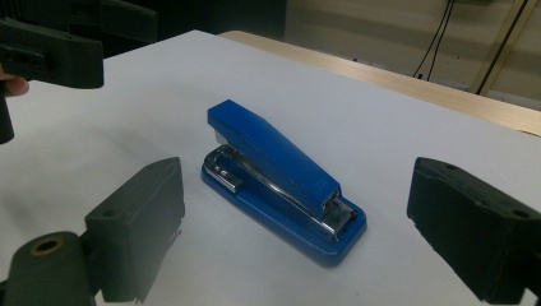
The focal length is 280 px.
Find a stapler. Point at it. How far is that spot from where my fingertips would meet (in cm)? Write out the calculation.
Where the fingertips would meet: at (292, 168), depth ≈ 11.2 cm
Stapler: at (258, 170), depth ≈ 20.2 cm
Ahead = object depth - fingertip depth = 20.2 - 11.2 = 9.0 cm
Right of the fingertips ≈ -1.7 cm
Down from the fingertips ≈ 0.6 cm
Straight-line distance = sqrt(ahead^2 + right^2 + down^2) = sqrt(9.0^2 + (-1.7)^2 + 0.6^2) = 9.2 cm
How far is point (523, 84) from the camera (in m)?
1.129
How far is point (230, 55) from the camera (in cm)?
44.6
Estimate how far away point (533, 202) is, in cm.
20.6
